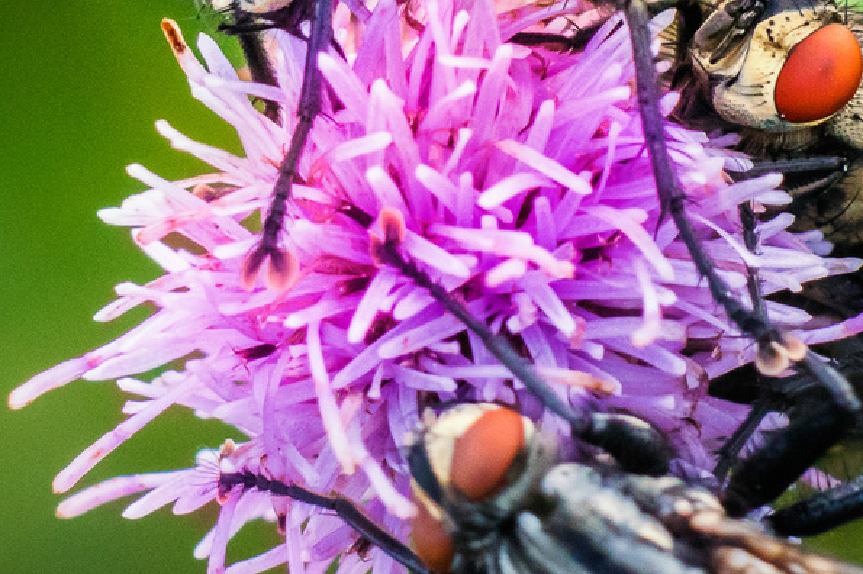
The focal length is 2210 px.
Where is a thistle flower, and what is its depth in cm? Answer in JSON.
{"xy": [374, 338], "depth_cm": 3.6}
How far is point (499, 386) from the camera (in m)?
0.04
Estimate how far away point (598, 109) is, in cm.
3.6
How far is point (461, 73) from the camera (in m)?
0.04
